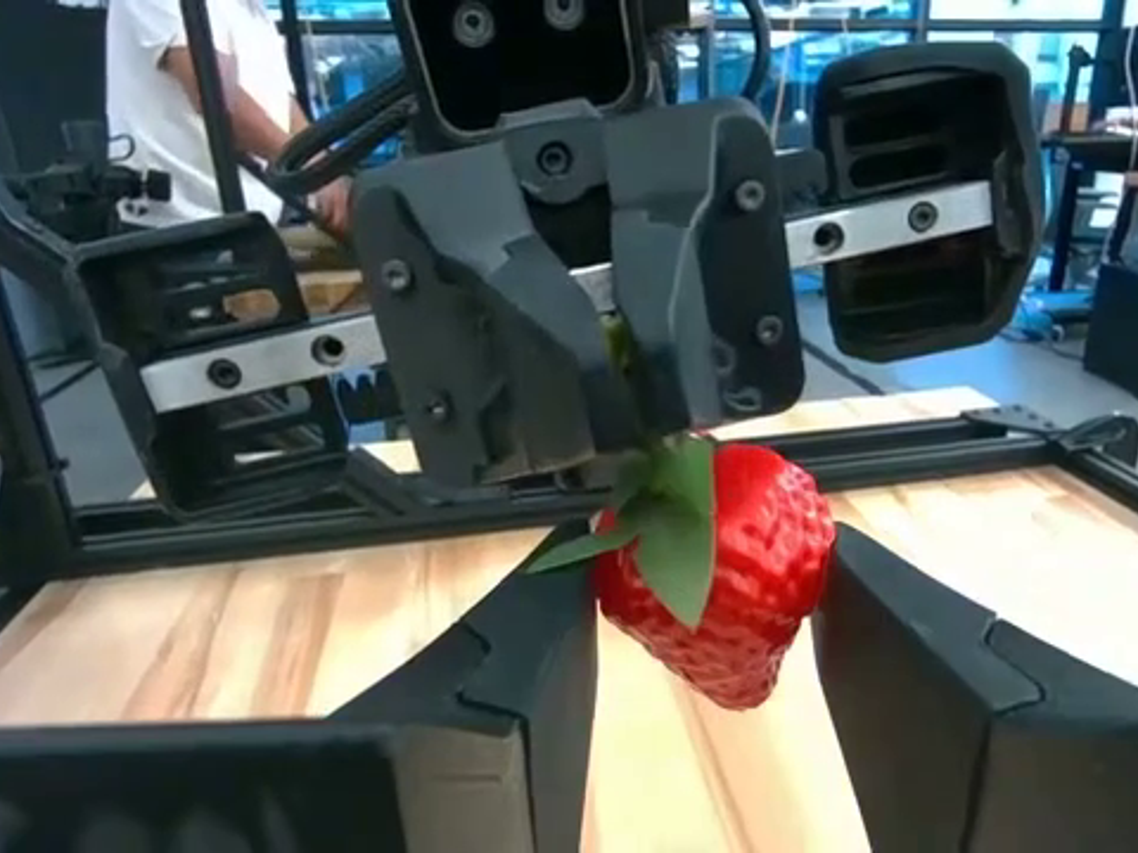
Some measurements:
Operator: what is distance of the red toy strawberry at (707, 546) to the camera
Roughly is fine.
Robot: 84 mm
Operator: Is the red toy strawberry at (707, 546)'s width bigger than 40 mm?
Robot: no
